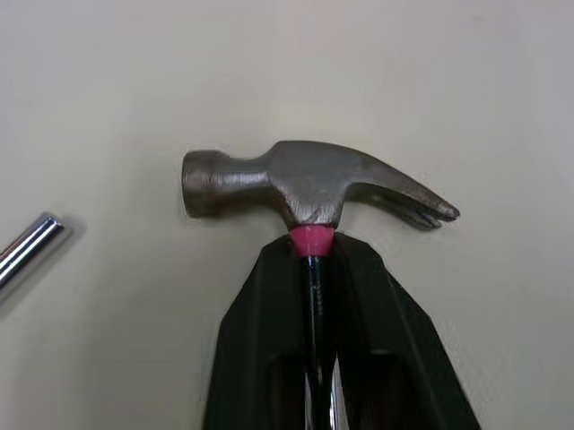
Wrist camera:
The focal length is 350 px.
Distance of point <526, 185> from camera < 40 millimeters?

no

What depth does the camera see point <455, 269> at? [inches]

4.1 inches

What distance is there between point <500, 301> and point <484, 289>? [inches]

0.2 inches

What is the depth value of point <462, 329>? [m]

0.099 meters

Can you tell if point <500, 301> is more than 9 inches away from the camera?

no

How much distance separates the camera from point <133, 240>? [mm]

110 millimeters

